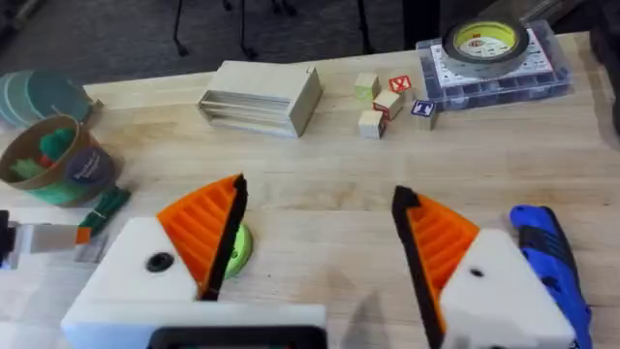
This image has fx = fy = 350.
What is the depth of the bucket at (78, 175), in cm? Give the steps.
Real span ≈ 15.9 cm
Edge pixels: (23, 131), (85, 201)
Apparent span = √((85 - 23)² + (201 - 131)²) = 94 px
Distance from the camera = focal length × real span / apparent span = 350 × 15.9 / 94 = 59.2 cm
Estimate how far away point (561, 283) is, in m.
0.333
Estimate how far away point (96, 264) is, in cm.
52.7
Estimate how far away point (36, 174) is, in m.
0.565
